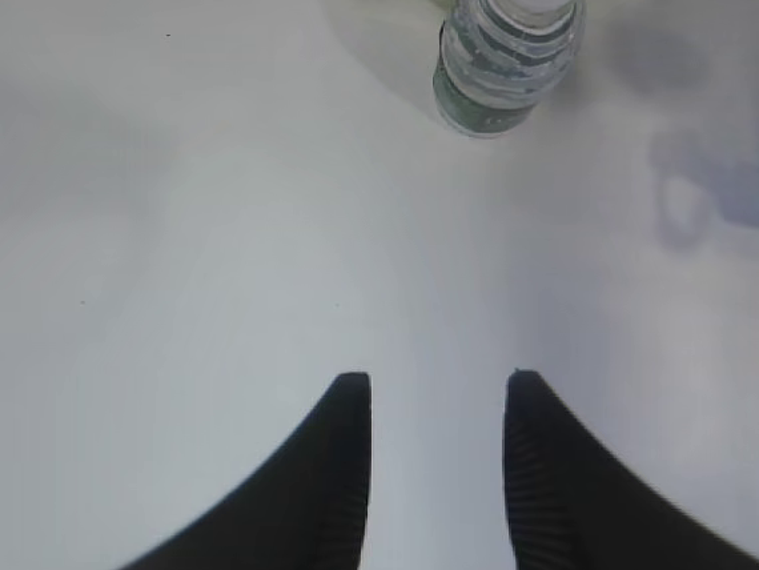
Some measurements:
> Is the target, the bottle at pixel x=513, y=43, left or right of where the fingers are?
Right
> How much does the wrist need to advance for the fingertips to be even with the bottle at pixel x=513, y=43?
172 mm
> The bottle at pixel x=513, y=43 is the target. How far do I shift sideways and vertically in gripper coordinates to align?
Right 30 mm / up 58 mm
